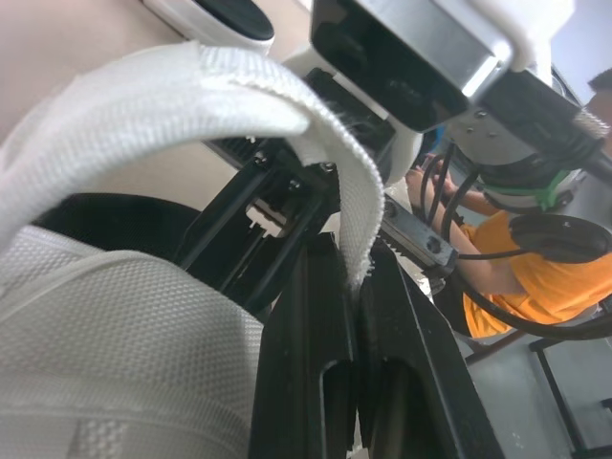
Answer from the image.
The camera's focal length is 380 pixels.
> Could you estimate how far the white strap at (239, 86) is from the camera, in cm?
5.8 cm.
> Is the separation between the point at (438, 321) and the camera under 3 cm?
No.
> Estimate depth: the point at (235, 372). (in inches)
3.0 in.
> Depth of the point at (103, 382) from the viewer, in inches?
2.6 in.
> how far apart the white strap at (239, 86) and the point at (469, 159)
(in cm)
17.9 cm.
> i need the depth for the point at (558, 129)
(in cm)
8.3 cm.
